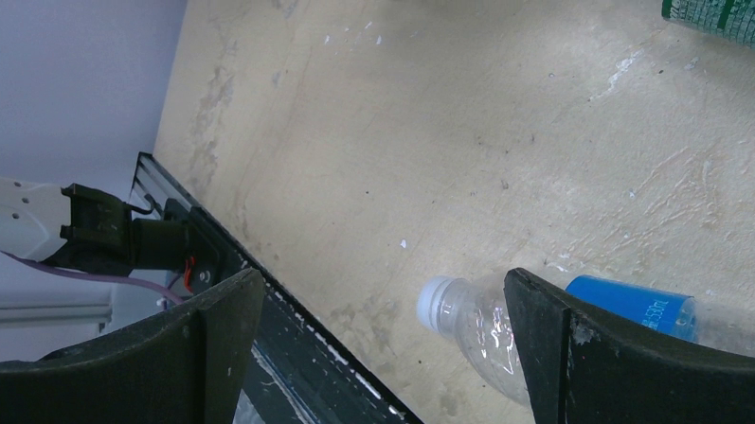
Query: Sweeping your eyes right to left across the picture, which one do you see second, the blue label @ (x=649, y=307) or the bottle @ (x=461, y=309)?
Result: the bottle
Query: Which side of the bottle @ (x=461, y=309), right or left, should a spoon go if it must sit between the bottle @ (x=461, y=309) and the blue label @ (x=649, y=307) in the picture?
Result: right
